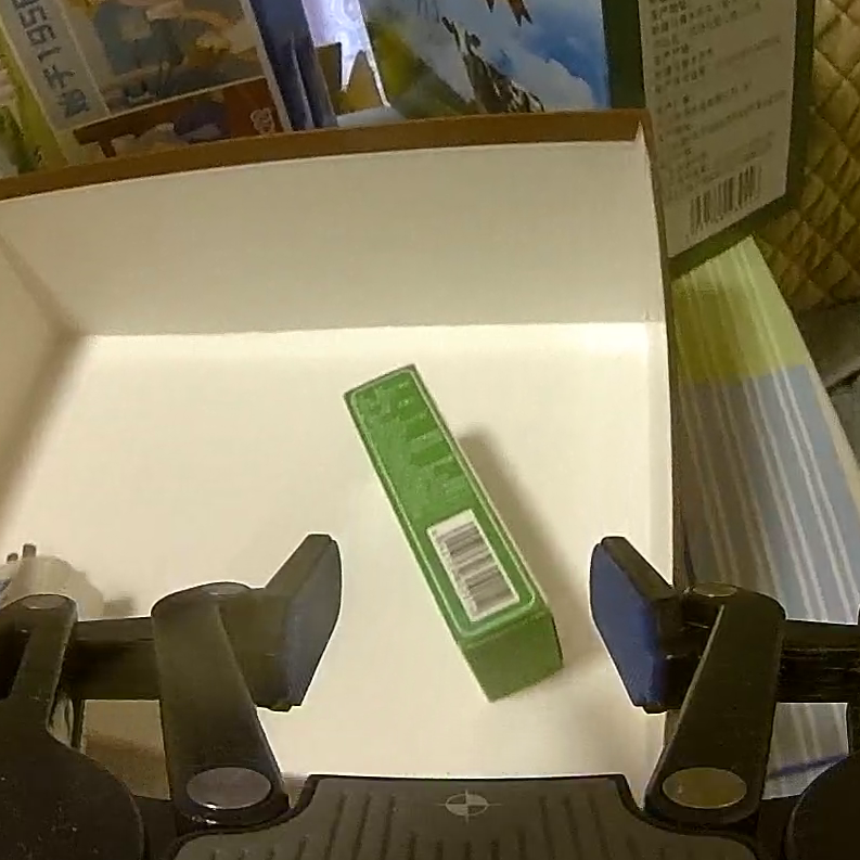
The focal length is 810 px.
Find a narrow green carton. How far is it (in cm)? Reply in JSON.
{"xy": [482, 586], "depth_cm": 24.5}
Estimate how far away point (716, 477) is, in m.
0.32
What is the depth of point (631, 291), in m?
0.37
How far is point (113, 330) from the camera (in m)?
0.44
